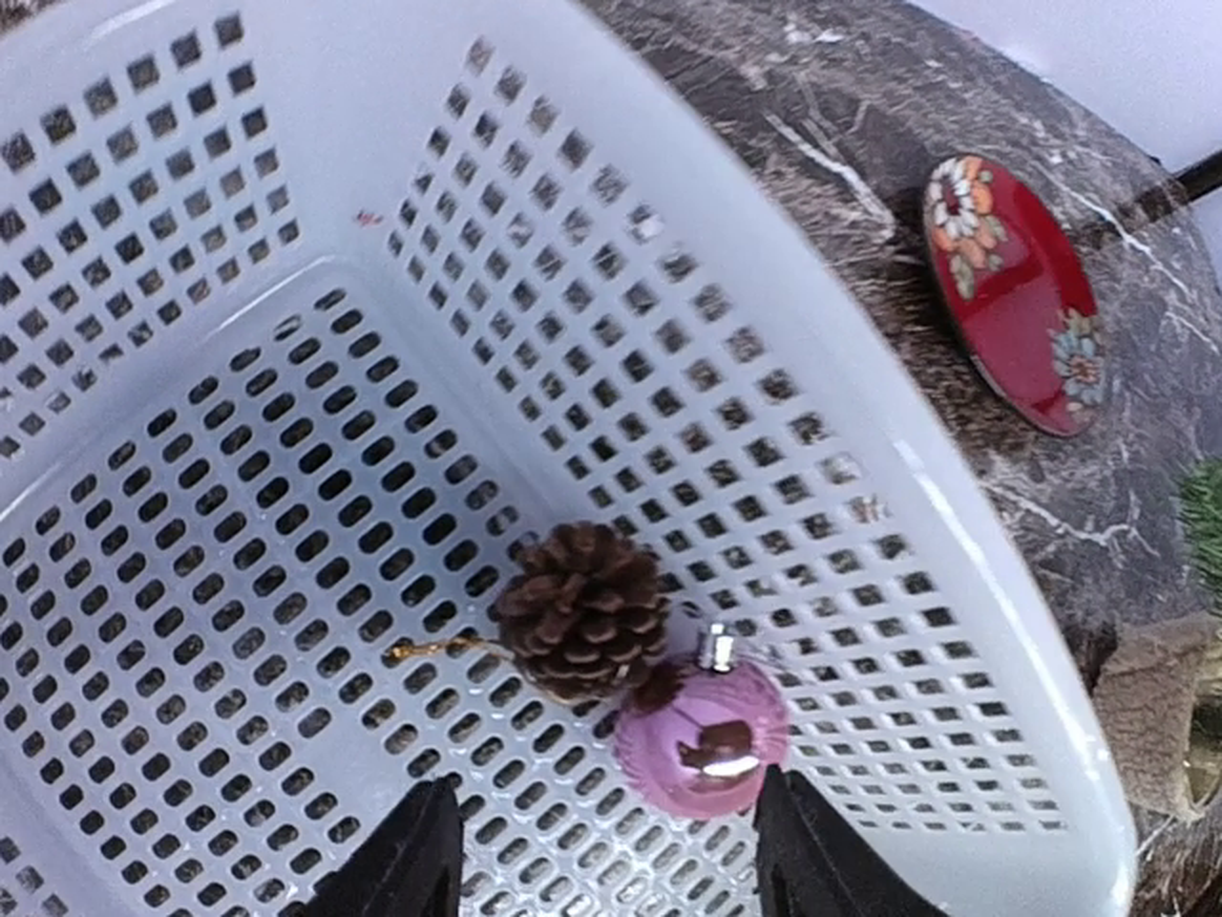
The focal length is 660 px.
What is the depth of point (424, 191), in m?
0.156
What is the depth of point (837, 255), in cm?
25.9
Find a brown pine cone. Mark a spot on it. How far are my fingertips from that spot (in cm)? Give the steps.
Where the fingertips would meet: pixel (610, 808), depth ≈ 9.2 cm
Brown pine cone: pixel (579, 616), depth ≈ 15.5 cm
Forward = object depth - fingertip depth = 15.5 - 9.2 = 6.3 cm
Right of the fingertips ≈ -0.6 cm
Down from the fingertips ≈ -1.7 cm
Straight-line distance = √(forward² + right² + down²) = √(6.3² + (-0.6)² + (-1.7)²) = 6.6 cm
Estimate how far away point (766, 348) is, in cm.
12.1
